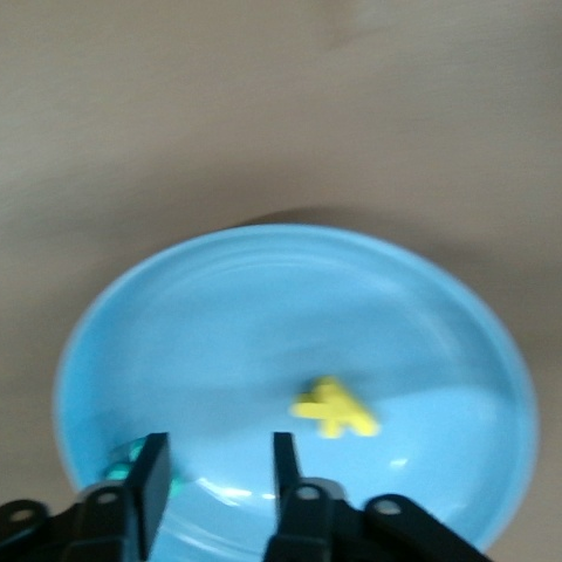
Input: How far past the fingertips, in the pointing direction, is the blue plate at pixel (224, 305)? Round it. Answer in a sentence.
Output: In the gripper's forward direction, the gap from the tips to the blue plate at pixel (224, 305) measures 3 centimetres.
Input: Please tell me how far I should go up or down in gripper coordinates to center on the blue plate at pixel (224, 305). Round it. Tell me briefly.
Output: Go 5 centimetres up.
